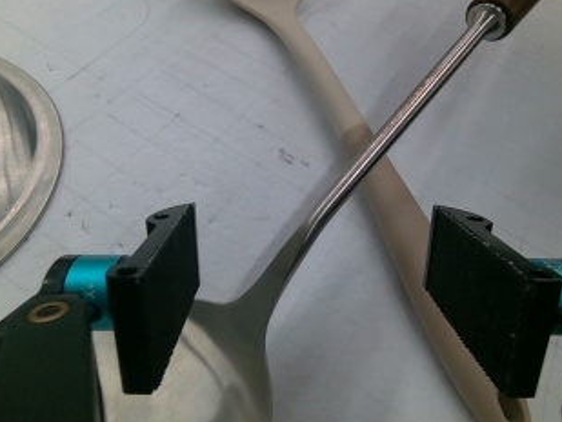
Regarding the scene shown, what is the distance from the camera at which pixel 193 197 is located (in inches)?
6.61

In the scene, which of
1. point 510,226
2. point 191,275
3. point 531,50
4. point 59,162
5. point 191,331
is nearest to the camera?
point 191,275

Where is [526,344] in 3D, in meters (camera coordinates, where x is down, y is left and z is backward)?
(0.024, -0.044, -0.071)

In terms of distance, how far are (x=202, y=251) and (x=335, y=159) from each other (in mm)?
78

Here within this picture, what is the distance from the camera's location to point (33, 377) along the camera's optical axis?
5.1cm

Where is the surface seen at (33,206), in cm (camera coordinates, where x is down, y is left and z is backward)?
(-0.2, 9.7, -15.2)

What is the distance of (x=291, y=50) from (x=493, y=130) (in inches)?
4.64

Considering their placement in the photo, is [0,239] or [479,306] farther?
[0,239]

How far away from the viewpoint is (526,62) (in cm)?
25.2

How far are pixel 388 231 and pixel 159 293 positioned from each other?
0.351 ft

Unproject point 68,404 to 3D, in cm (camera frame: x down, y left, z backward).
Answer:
(2.3, 2.6, -4.7)

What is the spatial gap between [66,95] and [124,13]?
68mm

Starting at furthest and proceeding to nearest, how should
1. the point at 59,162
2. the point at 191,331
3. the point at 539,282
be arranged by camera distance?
the point at 59,162 → the point at 191,331 → the point at 539,282

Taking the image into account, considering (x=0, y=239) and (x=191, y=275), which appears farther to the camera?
(x=0, y=239)

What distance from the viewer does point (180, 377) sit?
13.2 centimetres

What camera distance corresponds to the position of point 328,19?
0.804ft

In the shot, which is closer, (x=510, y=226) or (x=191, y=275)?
(x=191, y=275)

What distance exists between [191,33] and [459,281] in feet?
0.642

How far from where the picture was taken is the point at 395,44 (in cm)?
24.2

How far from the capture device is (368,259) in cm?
16.5

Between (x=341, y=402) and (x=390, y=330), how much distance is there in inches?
1.31

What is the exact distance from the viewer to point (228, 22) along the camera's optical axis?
0.752 ft

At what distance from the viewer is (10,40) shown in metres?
0.198
